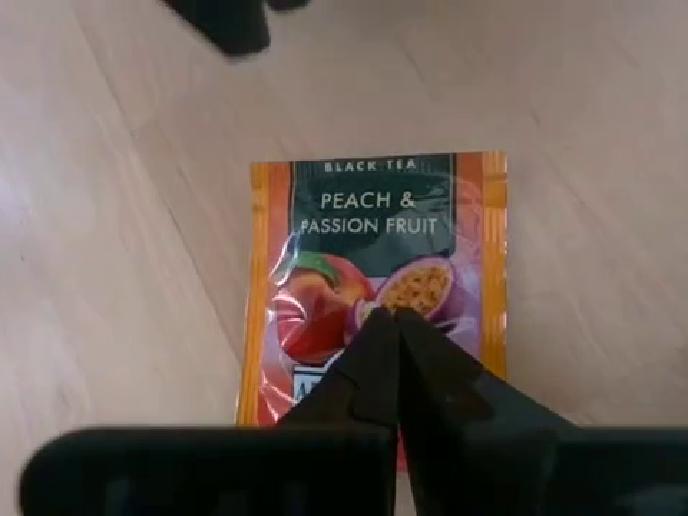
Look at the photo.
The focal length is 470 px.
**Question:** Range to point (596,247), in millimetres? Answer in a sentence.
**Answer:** In camera coordinates, point (596,247) has a depth of 104 millimetres.

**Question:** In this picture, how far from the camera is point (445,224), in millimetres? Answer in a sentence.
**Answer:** The distance between the lens and point (445,224) is 111 millimetres.

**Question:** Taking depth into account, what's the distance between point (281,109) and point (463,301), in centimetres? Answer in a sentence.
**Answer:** Measured point to point, point (281,109) and point (463,301) are 7.5 centimetres apart.

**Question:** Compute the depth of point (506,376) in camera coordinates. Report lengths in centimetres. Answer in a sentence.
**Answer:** In this image, the depth of point (506,376) is roughly 10.5 centimetres.

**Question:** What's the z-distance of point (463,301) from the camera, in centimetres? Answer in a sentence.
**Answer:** Looking through the camera, point (463,301) is about 10.6 centimetres away.

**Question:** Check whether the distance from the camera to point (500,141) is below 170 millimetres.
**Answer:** Yes.

